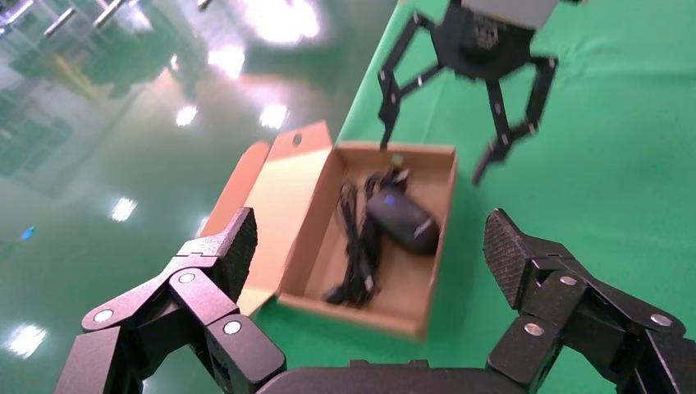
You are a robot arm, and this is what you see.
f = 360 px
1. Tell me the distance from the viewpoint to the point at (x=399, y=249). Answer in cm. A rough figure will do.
Measured from the camera, the point at (x=399, y=249) is 47cm away.
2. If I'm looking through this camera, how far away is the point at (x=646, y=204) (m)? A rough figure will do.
The distance from the camera to the point at (x=646, y=204) is 0.41m.
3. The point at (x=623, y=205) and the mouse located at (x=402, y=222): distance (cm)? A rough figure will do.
The point at (x=623, y=205) and the mouse located at (x=402, y=222) sit about 26cm from each other.
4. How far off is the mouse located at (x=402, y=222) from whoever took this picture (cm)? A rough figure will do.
The estimated depth of the mouse located at (x=402, y=222) from the camera is 45cm.
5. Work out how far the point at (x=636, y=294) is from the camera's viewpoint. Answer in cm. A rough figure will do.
Seen from the camera, the point at (x=636, y=294) lies at a depth of 37cm.
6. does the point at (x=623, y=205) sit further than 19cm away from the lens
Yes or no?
Yes
